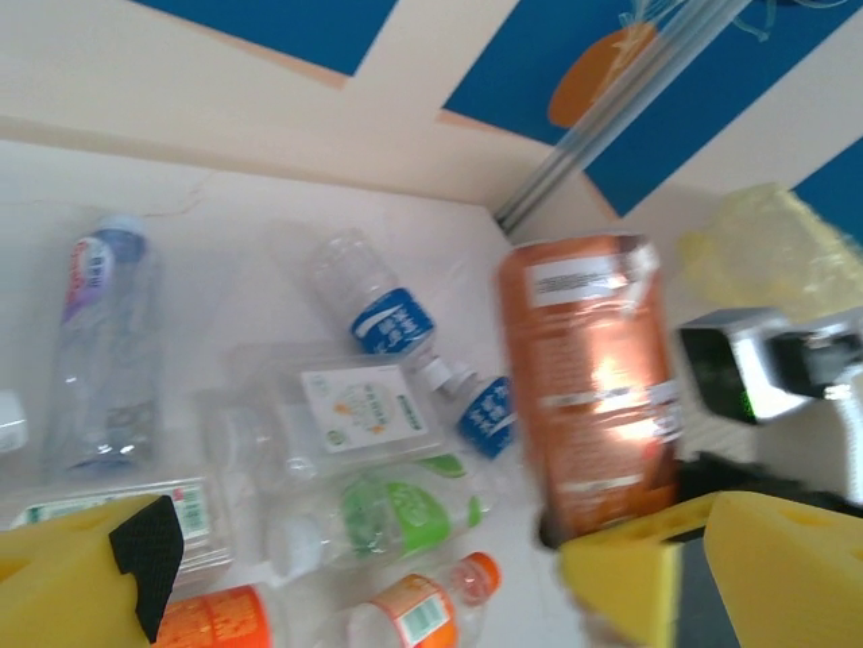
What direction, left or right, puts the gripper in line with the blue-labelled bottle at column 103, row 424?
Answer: left
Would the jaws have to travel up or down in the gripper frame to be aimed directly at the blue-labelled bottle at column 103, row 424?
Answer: down
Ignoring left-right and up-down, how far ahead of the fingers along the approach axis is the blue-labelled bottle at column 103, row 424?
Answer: around 15.1 centimeters
